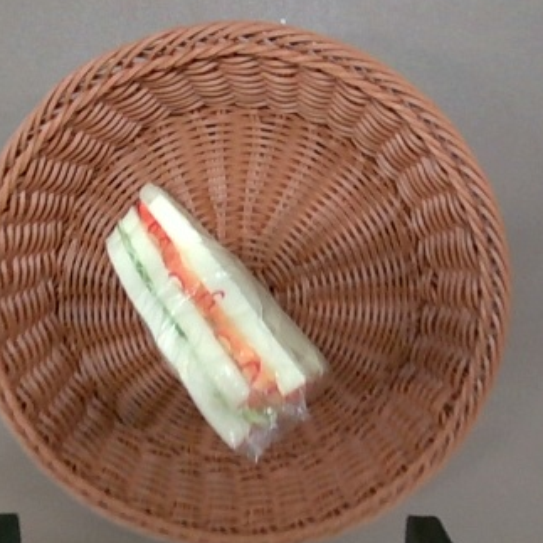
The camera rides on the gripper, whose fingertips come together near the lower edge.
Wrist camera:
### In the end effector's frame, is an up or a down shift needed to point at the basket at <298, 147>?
up

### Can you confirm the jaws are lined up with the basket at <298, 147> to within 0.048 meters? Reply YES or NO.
NO

